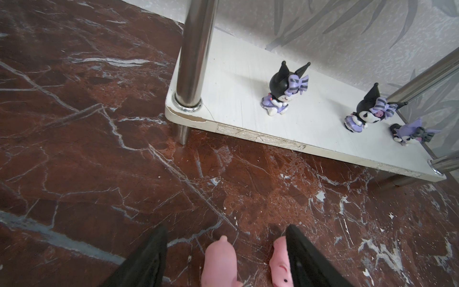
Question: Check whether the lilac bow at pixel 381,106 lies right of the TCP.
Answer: yes

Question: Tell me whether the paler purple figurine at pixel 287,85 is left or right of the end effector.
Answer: right

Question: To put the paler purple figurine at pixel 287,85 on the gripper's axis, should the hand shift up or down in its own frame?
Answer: up

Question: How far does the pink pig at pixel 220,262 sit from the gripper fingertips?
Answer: 6.6 cm

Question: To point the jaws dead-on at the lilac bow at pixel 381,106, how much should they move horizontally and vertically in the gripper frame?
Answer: right: 20.5 cm and up: 3.3 cm

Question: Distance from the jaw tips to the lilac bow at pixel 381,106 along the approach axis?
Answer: 14.7 cm

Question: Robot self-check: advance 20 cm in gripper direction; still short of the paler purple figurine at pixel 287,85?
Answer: no

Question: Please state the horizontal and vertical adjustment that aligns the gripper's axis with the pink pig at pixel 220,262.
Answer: left: 0.6 cm and down: 6.2 cm

